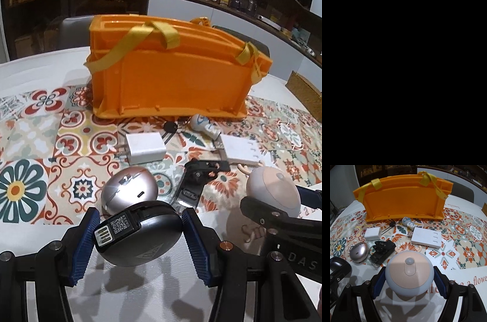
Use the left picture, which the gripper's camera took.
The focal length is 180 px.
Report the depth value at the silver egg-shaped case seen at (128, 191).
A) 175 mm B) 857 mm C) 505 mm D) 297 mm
A
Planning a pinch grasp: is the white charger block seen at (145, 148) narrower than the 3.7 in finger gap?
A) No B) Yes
B
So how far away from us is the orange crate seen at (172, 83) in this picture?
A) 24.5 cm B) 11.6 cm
A
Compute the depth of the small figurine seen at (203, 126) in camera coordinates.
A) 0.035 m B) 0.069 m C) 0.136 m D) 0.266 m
D
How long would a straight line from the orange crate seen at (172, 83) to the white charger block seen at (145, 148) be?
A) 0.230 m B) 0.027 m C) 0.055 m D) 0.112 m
D
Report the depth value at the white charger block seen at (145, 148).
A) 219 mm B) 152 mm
A
